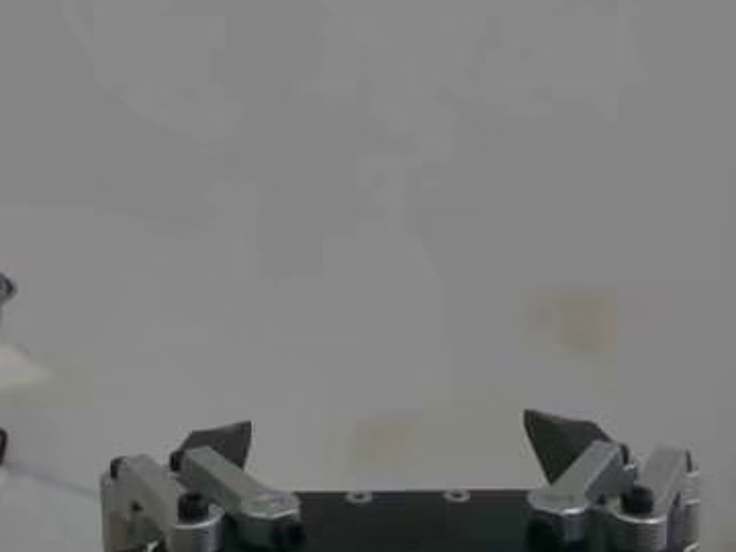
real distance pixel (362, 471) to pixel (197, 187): 0.316 m.
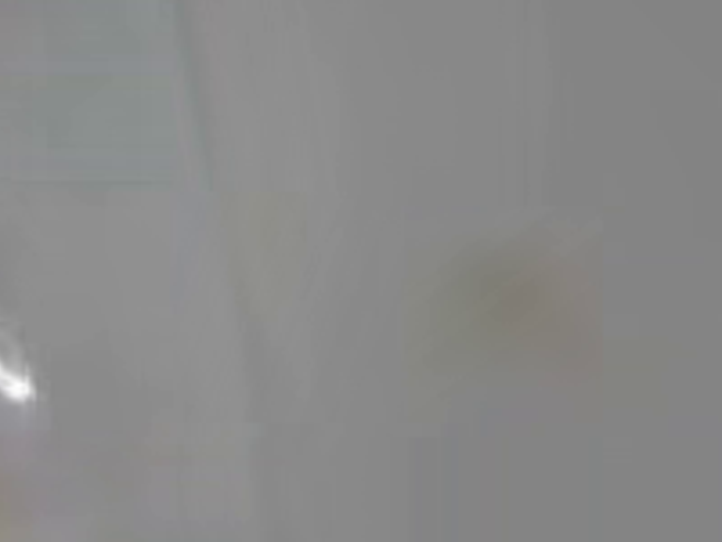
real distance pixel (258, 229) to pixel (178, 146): 0.055 m.
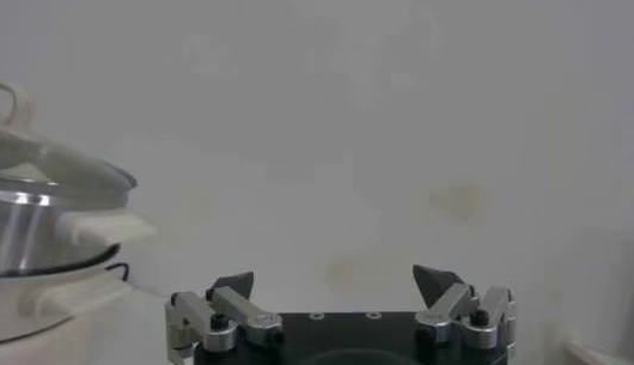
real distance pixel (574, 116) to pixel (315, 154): 0.421 m.
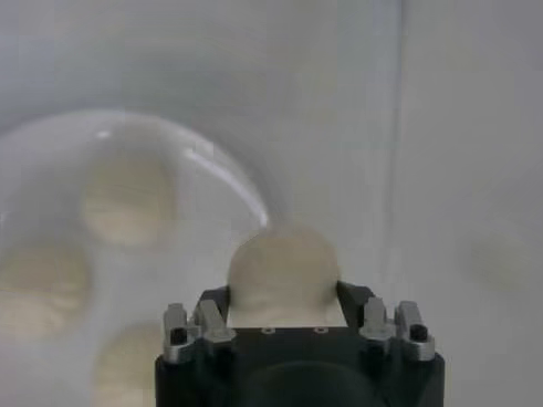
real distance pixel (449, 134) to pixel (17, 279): 0.456 m.
